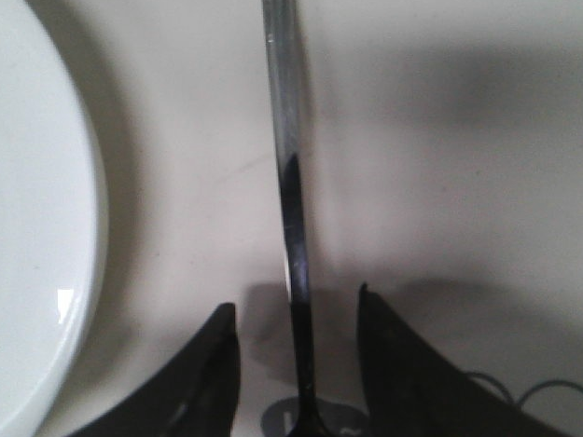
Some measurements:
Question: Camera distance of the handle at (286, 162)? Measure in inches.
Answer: 5.1 in

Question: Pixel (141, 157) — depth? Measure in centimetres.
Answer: 13.6 cm

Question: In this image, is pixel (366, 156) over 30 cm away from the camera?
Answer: no

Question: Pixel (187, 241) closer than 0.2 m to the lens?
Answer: yes

